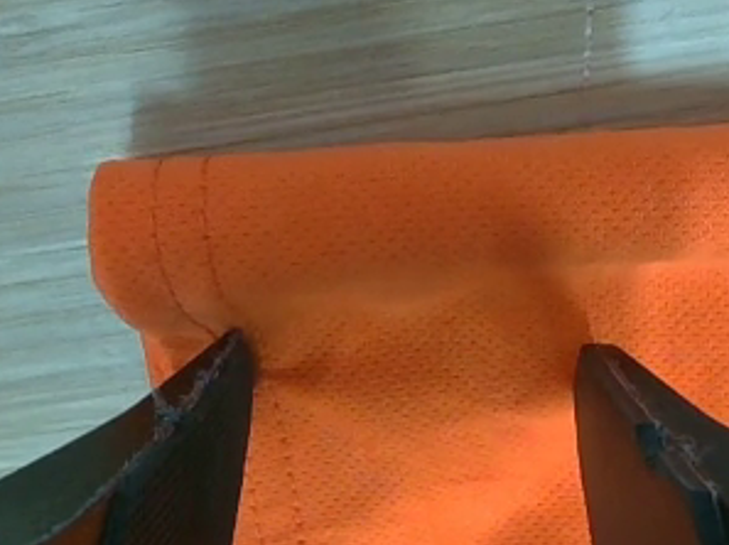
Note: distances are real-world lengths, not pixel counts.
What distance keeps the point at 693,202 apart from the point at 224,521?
7.7cm

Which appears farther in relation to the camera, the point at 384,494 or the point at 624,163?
the point at 384,494

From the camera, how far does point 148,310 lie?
14.3 centimetres

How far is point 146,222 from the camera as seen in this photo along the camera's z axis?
135 millimetres

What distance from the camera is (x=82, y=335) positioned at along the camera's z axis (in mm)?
156

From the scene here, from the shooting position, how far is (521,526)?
166 millimetres

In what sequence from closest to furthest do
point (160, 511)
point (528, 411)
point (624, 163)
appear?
point (160, 511)
point (624, 163)
point (528, 411)

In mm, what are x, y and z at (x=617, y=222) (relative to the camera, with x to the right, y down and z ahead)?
(35, -7, 131)

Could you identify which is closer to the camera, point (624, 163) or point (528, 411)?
point (624, 163)

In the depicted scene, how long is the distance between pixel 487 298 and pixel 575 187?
0.074 feet

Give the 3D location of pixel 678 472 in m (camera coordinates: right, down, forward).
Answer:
(0.030, 0.019, 0.091)

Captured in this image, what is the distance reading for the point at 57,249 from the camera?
149mm

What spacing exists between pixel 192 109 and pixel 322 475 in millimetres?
64

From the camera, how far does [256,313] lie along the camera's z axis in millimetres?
142

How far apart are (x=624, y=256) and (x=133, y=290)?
0.230ft

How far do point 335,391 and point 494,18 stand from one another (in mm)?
63

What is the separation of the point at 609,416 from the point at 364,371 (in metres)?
0.044

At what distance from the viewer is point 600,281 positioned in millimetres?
141

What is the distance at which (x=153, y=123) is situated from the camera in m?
0.139

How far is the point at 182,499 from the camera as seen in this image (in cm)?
10.7

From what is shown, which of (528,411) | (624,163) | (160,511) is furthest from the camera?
(528,411)

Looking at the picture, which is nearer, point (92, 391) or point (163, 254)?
point (163, 254)

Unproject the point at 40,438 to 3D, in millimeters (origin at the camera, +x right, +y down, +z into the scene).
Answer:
(-54, 28, 167)
